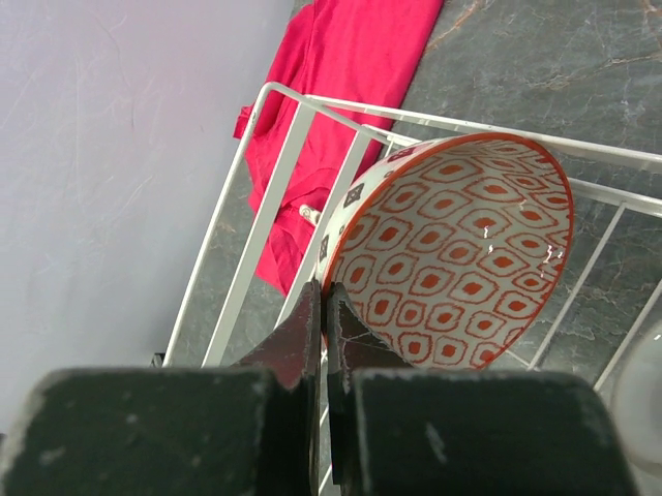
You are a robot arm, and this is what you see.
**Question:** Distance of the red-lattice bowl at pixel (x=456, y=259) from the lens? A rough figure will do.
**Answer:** The red-lattice bowl at pixel (x=456, y=259) sits 19 cm from the camera.

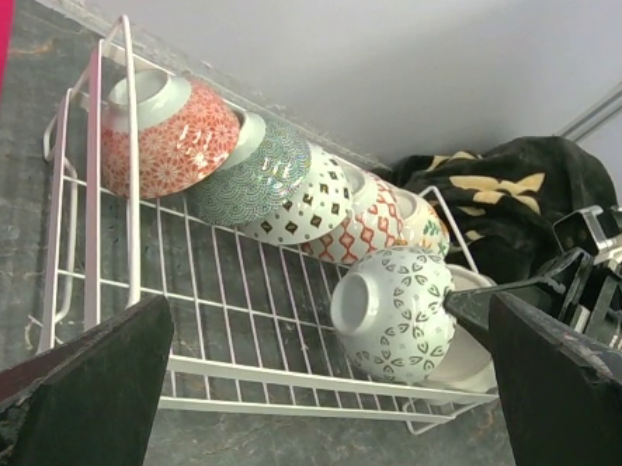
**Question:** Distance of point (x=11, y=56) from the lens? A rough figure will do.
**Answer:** Point (x=11, y=56) sits 49 cm from the camera.

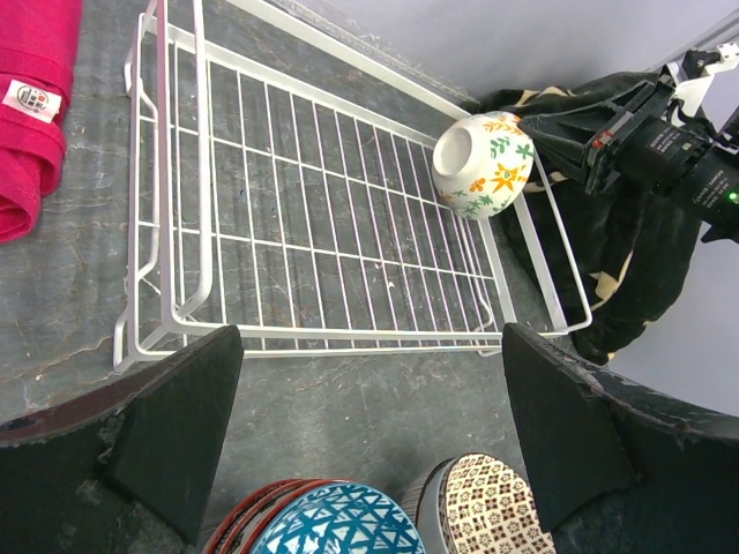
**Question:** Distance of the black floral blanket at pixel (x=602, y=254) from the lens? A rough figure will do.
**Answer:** The black floral blanket at pixel (x=602, y=254) sits 61 cm from the camera.

